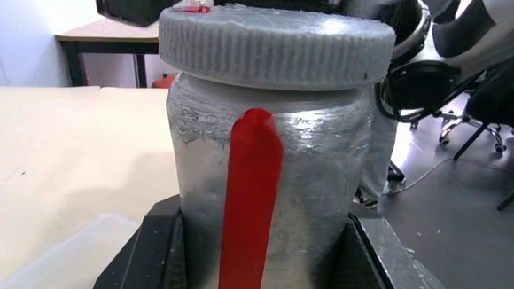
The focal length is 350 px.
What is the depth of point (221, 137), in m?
0.065
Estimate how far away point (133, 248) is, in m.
0.071
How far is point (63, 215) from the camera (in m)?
0.344
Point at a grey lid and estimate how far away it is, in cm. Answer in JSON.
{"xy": [243, 45], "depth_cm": 5.8}
